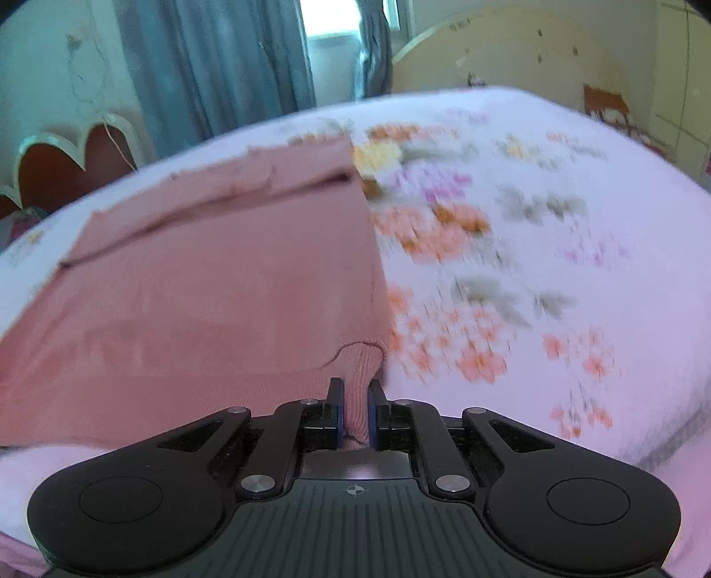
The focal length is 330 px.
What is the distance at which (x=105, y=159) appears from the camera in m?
1.296

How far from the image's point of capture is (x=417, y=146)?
0.487 metres

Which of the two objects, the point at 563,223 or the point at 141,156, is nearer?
the point at 563,223

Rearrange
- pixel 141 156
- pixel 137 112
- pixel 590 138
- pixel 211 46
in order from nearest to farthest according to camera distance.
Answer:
pixel 590 138, pixel 211 46, pixel 137 112, pixel 141 156

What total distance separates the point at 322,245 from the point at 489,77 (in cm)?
170.9

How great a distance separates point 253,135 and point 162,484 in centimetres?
77.6

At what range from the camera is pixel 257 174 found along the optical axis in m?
0.487

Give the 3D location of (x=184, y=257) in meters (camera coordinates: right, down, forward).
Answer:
(-0.191, -0.055, 0.338)

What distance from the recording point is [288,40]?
1.090 m

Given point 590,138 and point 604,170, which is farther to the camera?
point 590,138

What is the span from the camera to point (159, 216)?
1.428ft

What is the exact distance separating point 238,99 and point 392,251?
146.5cm

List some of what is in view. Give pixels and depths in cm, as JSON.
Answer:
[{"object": "garment", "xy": [212, 275], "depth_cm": 30.3}, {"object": "bedsheet", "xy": [556, 177], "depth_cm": 37.4}]

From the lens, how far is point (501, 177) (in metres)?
0.383

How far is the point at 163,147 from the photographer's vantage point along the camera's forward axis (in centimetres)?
133.6

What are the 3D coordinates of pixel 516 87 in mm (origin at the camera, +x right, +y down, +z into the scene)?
(894, -1197, 1368)

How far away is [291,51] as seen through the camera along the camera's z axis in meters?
1.127

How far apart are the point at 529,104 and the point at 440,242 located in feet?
2.229
